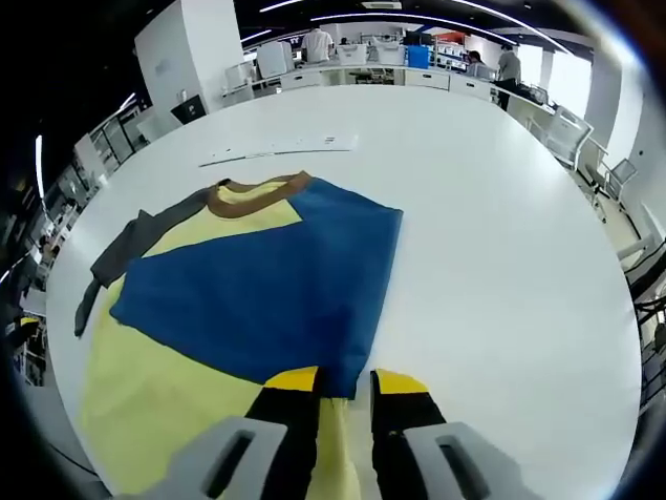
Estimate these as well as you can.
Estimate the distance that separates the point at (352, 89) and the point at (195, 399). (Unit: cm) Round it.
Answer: 81
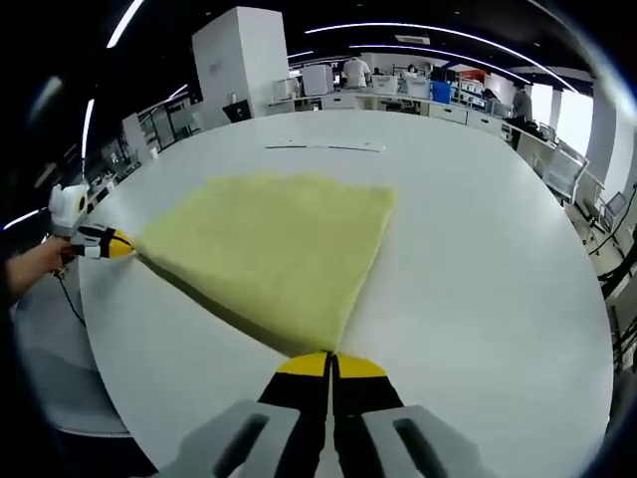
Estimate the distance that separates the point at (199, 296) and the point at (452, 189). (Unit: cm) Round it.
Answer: 35
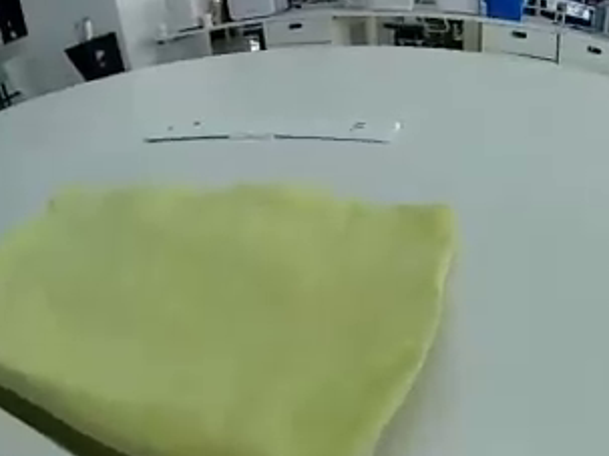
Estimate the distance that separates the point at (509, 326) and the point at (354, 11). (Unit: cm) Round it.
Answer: 225
